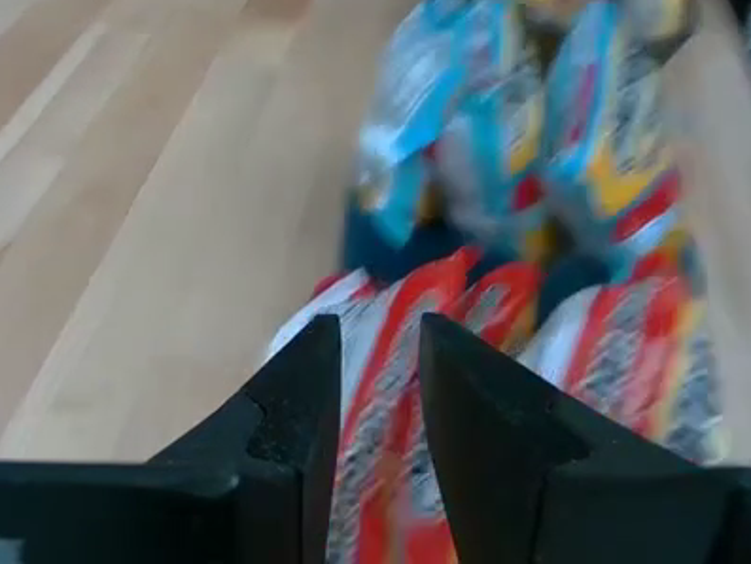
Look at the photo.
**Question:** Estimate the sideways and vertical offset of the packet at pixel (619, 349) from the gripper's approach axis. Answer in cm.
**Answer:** 8.0 right / 4.1 down

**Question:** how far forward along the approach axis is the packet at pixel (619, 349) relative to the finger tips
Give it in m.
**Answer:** 0.064

